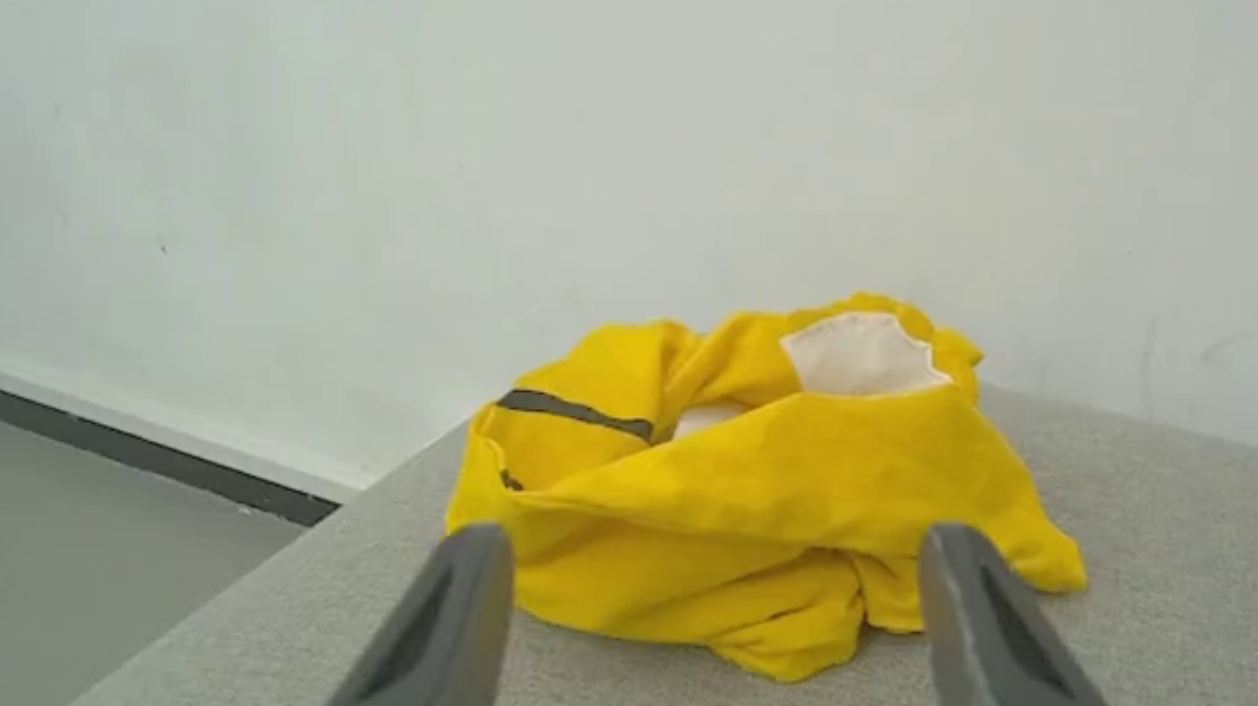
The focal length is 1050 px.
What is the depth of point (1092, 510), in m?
0.389
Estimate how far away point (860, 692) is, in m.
0.303
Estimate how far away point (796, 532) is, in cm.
28.4
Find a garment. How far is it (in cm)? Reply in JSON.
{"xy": [760, 498], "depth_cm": 27.9}
